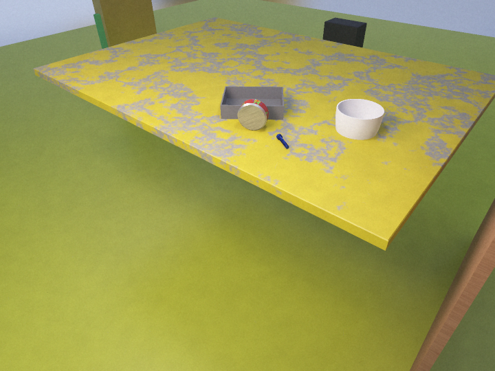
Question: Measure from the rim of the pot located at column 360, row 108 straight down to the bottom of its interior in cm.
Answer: around 5.9 cm

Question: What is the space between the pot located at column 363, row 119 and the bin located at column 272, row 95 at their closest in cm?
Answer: around 15.0 cm

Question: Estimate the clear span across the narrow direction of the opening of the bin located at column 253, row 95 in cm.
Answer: around 13.5 cm

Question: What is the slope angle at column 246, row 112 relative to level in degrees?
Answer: around 90 deg

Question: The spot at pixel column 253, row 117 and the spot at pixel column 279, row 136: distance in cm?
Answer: around 9.2 cm

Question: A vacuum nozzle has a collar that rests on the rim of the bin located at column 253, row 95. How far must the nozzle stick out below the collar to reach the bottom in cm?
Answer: around 4.1 cm

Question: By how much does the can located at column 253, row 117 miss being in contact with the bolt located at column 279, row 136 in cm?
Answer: around 5.1 cm

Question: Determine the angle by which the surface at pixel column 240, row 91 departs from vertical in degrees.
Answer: around 0 deg

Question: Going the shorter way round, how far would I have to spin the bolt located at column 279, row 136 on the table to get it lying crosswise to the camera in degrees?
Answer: around 72 deg

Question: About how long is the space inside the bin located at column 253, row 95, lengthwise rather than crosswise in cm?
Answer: around 18.1 cm

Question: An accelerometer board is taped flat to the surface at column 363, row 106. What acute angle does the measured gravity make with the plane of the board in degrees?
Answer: around 2 deg

